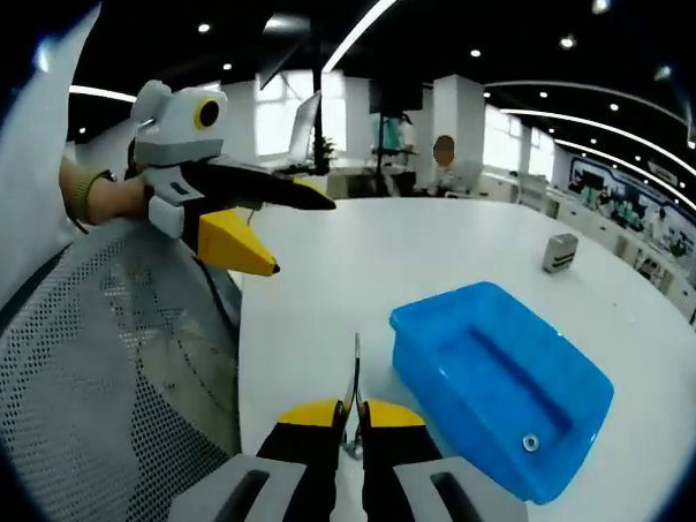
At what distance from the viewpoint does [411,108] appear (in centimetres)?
150.0

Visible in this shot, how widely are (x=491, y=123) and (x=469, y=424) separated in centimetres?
555.2

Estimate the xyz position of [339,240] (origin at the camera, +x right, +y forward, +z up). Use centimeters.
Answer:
(-1.5, 43.1, 3.7)

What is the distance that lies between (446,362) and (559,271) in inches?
14.60

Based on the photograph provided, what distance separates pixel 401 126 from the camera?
1.89m

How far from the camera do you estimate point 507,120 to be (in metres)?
3.84

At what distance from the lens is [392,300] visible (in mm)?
271

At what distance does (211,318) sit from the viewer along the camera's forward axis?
198 millimetres

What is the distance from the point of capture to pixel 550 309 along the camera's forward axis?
24.4 centimetres

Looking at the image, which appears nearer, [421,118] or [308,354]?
[308,354]

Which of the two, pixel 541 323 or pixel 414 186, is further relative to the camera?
pixel 414 186

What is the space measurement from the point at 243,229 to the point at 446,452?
17.8 cm

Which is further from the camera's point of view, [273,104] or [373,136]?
[273,104]

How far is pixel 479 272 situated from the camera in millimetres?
332

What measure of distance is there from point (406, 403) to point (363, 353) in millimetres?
61

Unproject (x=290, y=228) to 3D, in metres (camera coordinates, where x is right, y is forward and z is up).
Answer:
(-0.118, 0.495, 0.068)

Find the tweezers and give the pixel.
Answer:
[356, 373]

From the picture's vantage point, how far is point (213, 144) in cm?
16.3
